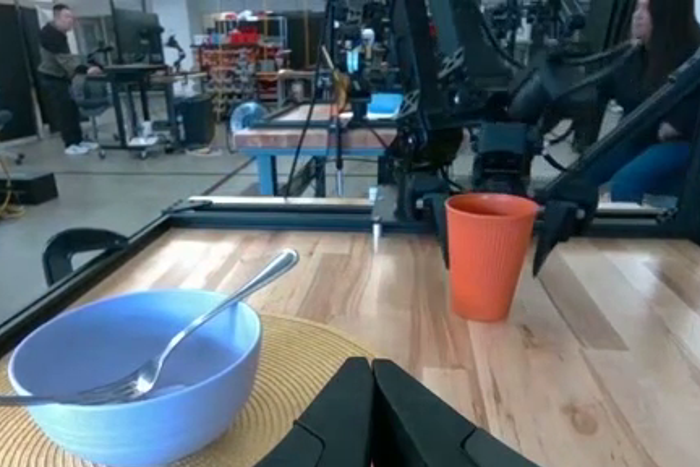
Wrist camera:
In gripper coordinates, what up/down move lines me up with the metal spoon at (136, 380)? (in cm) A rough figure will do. 13 cm down
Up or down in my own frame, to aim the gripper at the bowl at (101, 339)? down
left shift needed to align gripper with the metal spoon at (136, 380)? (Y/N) Y
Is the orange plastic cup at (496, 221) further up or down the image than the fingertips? up
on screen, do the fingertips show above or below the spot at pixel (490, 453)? above
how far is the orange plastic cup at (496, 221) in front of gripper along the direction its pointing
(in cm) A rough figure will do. 38 cm
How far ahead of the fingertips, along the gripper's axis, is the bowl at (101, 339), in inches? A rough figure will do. 10 in
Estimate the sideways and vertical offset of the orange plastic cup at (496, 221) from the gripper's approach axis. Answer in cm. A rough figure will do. 14 cm to the right; 4 cm down
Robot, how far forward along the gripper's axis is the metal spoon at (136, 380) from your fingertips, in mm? 239 mm
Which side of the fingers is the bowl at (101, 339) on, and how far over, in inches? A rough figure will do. 7 in to the left
